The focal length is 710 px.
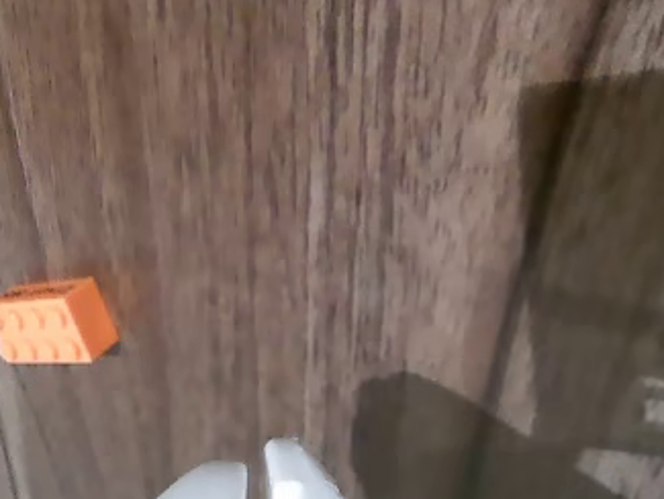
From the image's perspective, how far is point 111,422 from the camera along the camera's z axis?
19.0 cm

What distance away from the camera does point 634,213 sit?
0.110 metres

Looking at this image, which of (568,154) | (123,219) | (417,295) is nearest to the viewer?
(568,154)

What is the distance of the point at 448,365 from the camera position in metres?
0.133

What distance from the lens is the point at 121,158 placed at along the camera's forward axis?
14.7 centimetres

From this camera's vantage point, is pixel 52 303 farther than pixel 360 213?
Yes

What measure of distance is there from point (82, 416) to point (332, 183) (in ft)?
0.375

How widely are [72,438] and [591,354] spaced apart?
0.480ft

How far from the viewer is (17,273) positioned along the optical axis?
18.2cm

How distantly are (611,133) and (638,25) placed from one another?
0.048 feet

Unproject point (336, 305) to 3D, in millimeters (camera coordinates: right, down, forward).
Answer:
(1, 11, 139)

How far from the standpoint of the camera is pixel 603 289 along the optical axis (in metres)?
0.116

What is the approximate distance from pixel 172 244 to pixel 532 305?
0.236 ft

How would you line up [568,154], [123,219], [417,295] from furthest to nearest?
[123,219] → [417,295] → [568,154]

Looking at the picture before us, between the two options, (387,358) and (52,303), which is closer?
(387,358)

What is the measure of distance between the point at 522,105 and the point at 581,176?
1.3 cm

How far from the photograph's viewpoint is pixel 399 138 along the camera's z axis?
0.390ft

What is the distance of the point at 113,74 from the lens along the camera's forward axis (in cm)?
13.8

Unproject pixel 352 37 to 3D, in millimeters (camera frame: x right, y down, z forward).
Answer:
(3, -34, 114)

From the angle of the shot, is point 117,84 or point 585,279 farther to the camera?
point 117,84

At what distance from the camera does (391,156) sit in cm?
12.1

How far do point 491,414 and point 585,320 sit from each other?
2.5 cm

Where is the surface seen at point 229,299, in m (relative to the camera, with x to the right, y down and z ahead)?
(-0.021, 0.011, 0.150)
